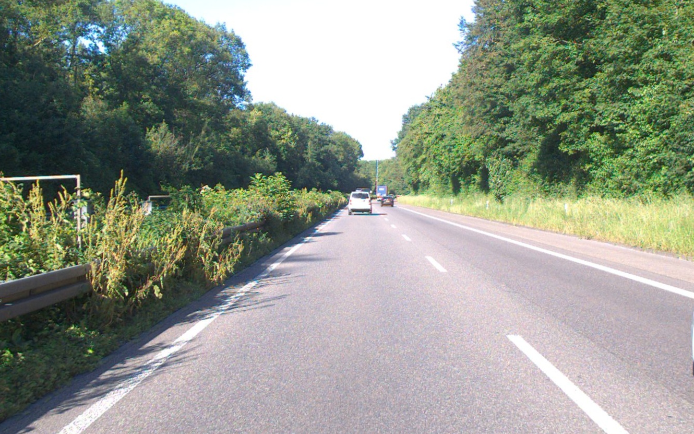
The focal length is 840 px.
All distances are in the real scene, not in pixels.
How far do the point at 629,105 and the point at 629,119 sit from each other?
0.68m

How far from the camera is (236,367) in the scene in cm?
783

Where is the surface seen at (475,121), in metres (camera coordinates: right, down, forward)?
(10.34, -7.26, 67.13)

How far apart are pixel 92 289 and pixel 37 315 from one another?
4.17ft

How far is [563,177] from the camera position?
50.9m

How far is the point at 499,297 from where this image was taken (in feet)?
43.3

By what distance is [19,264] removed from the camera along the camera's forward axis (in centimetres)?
799

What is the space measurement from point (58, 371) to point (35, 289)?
3.14 feet

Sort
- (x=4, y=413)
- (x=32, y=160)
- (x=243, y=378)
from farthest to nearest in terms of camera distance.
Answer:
1. (x=32, y=160)
2. (x=243, y=378)
3. (x=4, y=413)

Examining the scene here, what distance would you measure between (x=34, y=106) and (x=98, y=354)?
49.9 meters

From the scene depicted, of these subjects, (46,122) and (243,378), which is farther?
(46,122)

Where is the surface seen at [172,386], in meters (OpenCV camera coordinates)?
(-1.42, 1.32, 6.99)

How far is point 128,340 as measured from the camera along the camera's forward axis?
29.4ft

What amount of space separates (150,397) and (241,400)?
0.71 m

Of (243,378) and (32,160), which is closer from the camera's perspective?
(243,378)

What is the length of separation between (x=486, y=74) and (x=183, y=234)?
187 feet

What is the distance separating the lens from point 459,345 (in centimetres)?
903

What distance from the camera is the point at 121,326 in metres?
9.32

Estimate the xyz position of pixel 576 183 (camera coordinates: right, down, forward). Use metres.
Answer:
(13.16, -1.84, 47.85)

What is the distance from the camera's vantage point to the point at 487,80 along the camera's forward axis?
6580cm

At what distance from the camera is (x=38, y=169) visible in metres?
50.8

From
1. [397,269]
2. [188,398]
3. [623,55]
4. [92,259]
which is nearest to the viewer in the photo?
[188,398]

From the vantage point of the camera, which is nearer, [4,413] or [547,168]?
[4,413]
